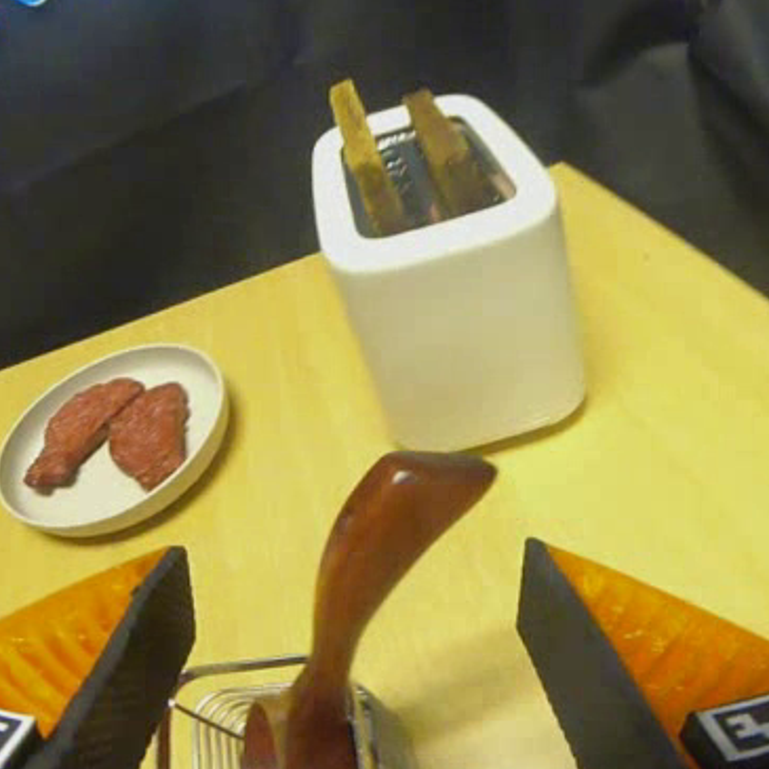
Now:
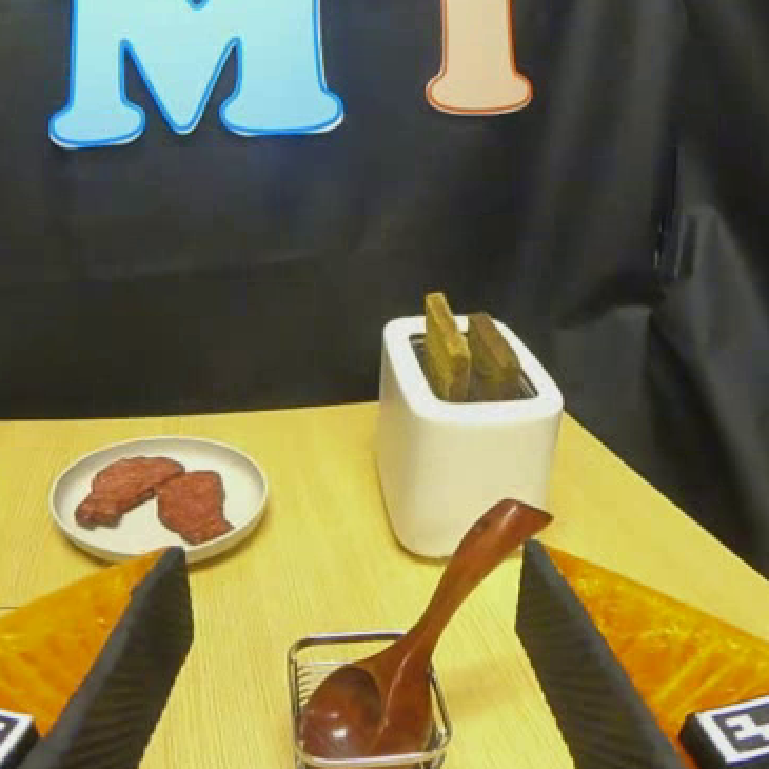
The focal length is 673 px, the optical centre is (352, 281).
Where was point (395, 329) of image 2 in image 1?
[322, 151]
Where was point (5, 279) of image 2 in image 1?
out of view
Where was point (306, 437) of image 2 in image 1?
[284, 305]
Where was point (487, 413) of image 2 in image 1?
[441, 240]
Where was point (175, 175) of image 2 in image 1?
[50, 53]
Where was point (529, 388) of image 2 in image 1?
[506, 187]
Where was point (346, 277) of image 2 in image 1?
[294, 95]
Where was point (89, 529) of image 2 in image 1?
[46, 496]
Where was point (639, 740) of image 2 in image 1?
on the gripper
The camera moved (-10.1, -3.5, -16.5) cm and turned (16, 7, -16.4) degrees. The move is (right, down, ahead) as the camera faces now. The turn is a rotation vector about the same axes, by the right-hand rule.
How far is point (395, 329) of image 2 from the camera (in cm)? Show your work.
Same point in image 1: (322, 151)
Lens distortion: too large to triangulate
Depth ~ 61.1 cm
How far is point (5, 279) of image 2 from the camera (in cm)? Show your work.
Same point in image 1: out of view, so can't triangulate
Depth ~ 73.5 cm
